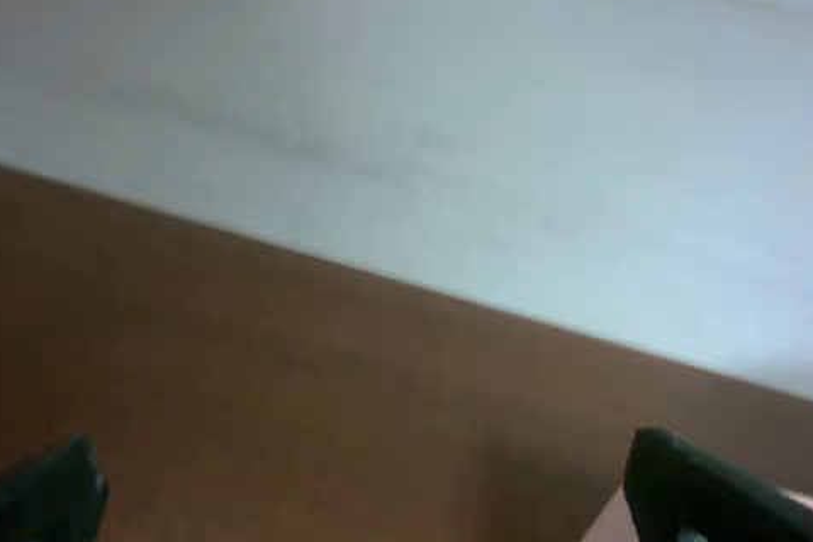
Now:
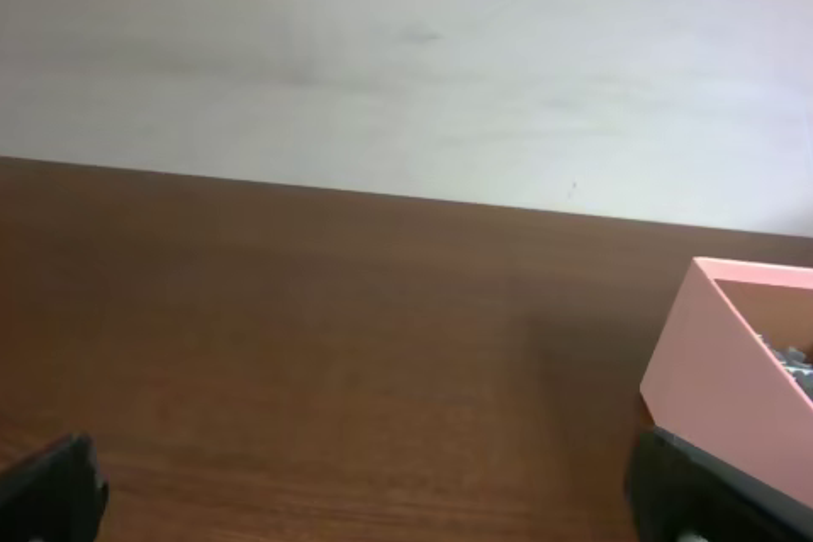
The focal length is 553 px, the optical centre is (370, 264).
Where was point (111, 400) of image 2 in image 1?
hidden
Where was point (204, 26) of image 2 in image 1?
[228, 88]
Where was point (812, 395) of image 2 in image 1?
out of view
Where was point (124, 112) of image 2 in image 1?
[134, 150]
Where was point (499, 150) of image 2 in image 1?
[492, 256]
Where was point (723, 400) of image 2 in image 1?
out of view
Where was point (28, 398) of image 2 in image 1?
out of view
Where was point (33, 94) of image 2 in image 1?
[46, 114]
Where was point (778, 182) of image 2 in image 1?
[746, 335]
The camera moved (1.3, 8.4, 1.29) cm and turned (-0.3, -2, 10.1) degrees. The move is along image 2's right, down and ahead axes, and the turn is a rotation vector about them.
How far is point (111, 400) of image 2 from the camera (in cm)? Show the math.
Match in image 1: hidden, so can't triangulate
Estimated depth: about 33.3 cm
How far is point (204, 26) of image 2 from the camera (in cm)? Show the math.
Match in image 1: (228, 88)
Lens distortion: small
Corrected for the turn = (228, 88) rotated by (0.3, 2, -10.1) degrees = (220, 112)
Shift in y = 112 - 26 = 86 px
Pixels from centre = 112 - 264 = -152 px
Depth = (focal length * move down - pixels from centre * move ahead) / shift = (553 * 8.4 - (-152) * 1.29) / 86 = (4645.2 - (-196.08)) / 86 = 4841.28 / 86 = 56.3 cm
